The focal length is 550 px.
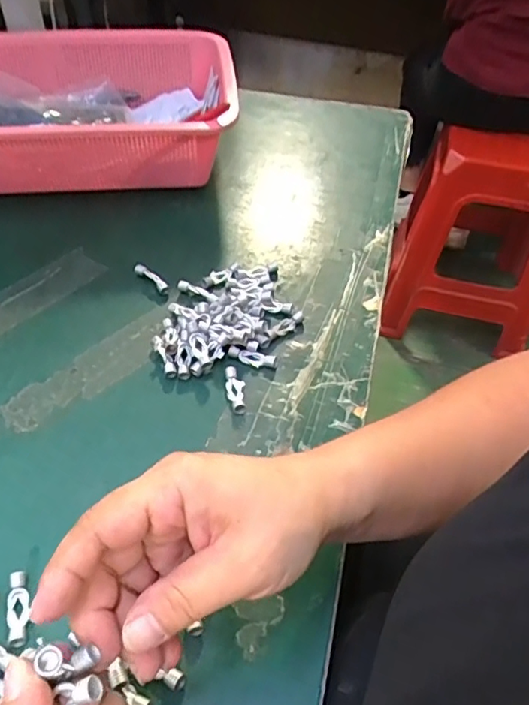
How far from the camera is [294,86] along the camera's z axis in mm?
1891

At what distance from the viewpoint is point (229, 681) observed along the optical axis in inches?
10.68

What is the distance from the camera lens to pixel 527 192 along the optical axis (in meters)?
1.156

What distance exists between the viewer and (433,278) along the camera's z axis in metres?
1.380

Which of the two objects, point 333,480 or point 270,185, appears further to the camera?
point 270,185

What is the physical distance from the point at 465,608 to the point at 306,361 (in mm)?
243

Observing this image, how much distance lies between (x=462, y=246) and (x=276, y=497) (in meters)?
1.581

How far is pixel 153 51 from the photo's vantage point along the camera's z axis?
0.597 metres

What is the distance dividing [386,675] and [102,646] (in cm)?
10.8

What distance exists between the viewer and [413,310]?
1.361 m

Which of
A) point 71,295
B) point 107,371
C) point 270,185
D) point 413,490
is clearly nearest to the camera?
point 413,490

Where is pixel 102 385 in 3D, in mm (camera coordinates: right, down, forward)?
(-117, 24, 390)

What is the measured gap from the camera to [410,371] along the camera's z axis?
139.6 cm

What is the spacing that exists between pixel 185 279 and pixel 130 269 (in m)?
0.049

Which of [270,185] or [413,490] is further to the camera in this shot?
[270,185]

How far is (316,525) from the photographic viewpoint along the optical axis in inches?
9.06

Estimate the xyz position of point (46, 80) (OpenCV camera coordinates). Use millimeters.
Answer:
(-246, -305, 616)

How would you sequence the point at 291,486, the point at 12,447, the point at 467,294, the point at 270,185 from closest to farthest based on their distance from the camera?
the point at 291,486, the point at 12,447, the point at 270,185, the point at 467,294

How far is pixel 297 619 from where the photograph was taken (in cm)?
29.4

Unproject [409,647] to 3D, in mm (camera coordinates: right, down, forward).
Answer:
(52, 106, 195)

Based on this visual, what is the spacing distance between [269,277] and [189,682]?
30.2 centimetres

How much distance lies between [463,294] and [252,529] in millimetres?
1248

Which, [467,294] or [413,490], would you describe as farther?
[467,294]
